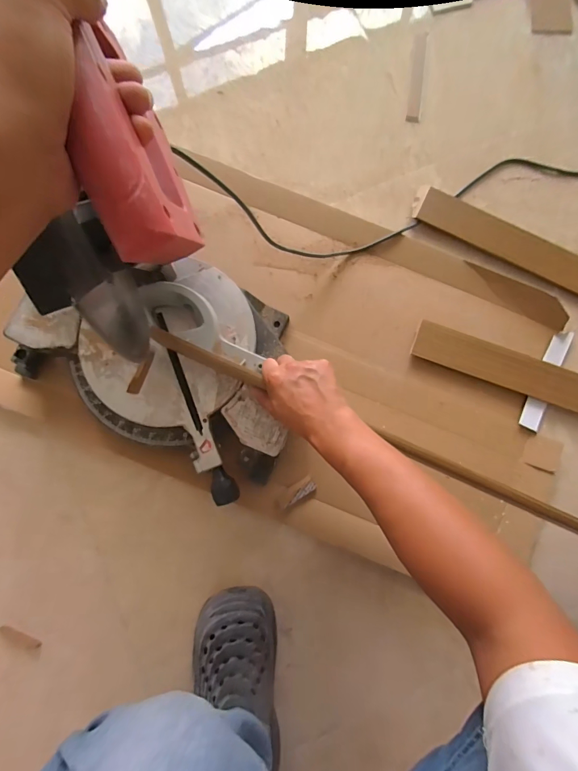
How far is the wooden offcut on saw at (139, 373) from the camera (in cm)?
53.5
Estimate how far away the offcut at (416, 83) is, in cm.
69.0
